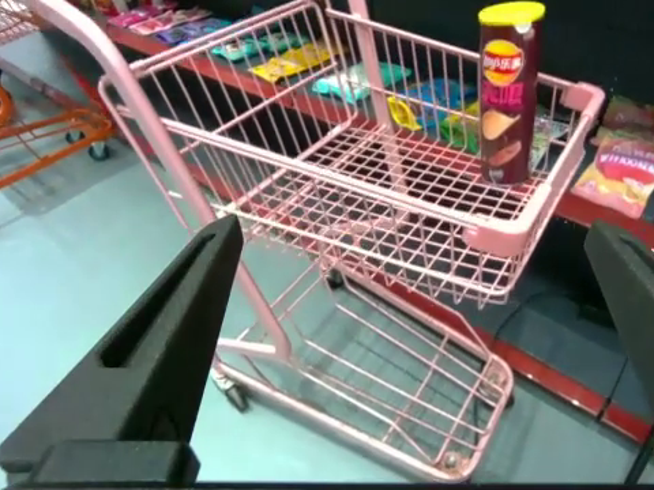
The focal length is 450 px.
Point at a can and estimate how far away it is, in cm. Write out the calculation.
Location: (507, 89)
Endpoints: (478, 92), (536, 93)
Apparent size = √((536 − 478)² + (93 − 92)²) = 58 px
Real size ≈ 6.5 cm
Depth = focal length × real size ÷ apparent size = 450 × 6.5 ÷ 58 = 50.4 cm
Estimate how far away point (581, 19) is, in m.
0.835
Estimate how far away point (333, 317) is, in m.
1.165
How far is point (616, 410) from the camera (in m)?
0.893
